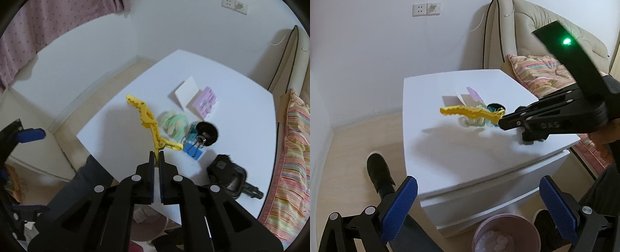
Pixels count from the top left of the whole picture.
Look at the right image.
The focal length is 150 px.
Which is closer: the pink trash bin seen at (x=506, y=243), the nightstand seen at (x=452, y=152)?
The nightstand.
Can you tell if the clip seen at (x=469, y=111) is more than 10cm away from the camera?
Yes.
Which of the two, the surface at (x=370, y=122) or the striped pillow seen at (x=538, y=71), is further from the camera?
The surface at (x=370, y=122).
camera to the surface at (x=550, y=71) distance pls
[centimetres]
Approximately 67.4cm.
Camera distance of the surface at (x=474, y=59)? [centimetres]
Approximately 101.9cm.
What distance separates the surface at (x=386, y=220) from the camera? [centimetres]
Approximately 6.3cm.
